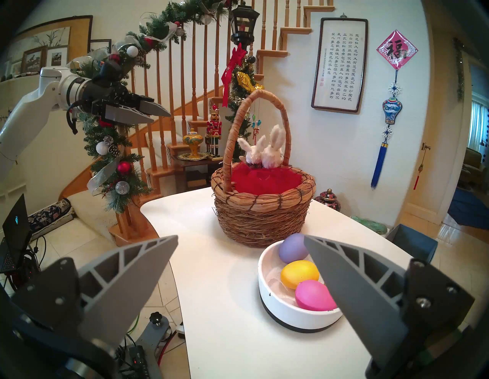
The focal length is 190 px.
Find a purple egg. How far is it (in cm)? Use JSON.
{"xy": [292, 250], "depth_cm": 27.2}
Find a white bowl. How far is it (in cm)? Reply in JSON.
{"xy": [277, 298], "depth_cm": 20.7}
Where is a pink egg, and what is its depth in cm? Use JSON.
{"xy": [313, 296], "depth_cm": 20.9}
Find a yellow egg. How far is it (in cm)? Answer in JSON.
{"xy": [298, 271], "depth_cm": 25.0}
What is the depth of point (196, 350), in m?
0.189
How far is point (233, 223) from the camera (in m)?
0.351
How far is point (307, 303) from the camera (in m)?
0.205
